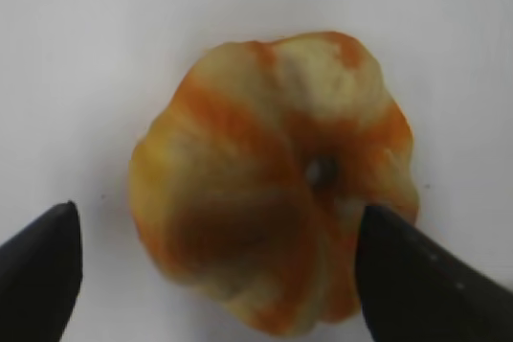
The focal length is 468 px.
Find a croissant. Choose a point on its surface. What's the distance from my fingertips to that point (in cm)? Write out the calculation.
Where the fingertips would meet: at (218, 243), depth ≈ 12.0 cm
Croissant: at (275, 181), depth ≈ 13.5 cm
Forward = object depth - fingertip depth = 13.5 - 12.0 = 1.5 cm
Right of the fingertips ≈ 1.6 cm
Down from the fingertips ≈ -1.4 cm
Total distance = sqrt(forward^2 + right^2 + down^2) = sqrt(1.5^2 + 1.6^2 + (-1.4)^2) = 2.6 cm
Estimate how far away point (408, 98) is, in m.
0.173
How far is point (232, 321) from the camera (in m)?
0.182
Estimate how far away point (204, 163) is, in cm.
13.5
